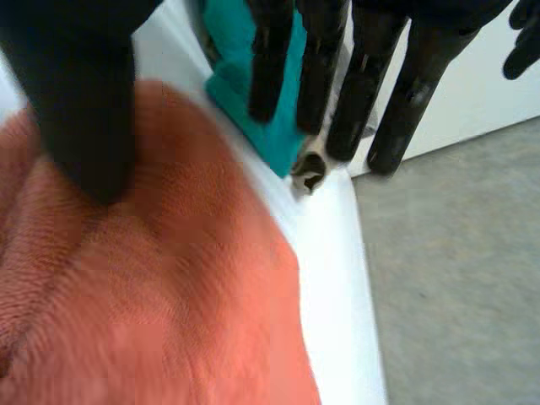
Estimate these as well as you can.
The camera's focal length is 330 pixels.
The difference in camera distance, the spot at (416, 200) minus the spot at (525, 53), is 0.551 metres.
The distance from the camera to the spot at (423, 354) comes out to 0.585 metres.
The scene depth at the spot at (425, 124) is 0.768 metres.
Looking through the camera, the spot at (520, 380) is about 0.501 metres away.
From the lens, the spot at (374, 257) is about 0.748 metres away.
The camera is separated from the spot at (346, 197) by 0.756 metres.
